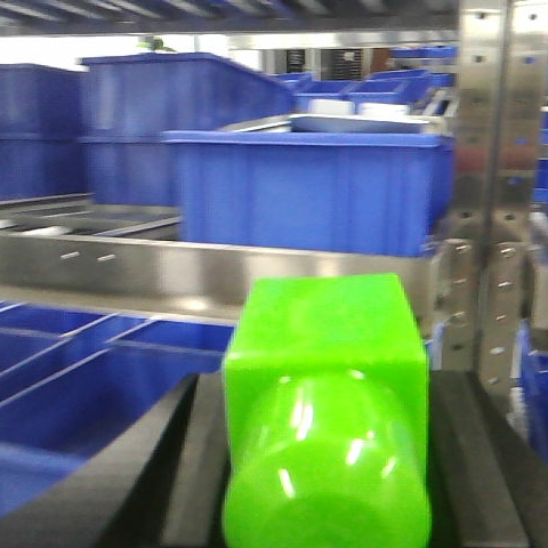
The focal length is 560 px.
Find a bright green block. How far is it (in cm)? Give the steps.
Location: (328, 389)
Edges: (226, 411), (428, 411)
Size in pixels = 428 − 226 = 202 px
Physical size ≈ 3.2 cm
Depth = focal length × physical size ÷ size in pixels = 560 × 3.2 ÷ 202 = 8.9 cm
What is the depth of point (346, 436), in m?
0.08
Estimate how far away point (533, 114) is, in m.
0.68
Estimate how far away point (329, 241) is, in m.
0.74
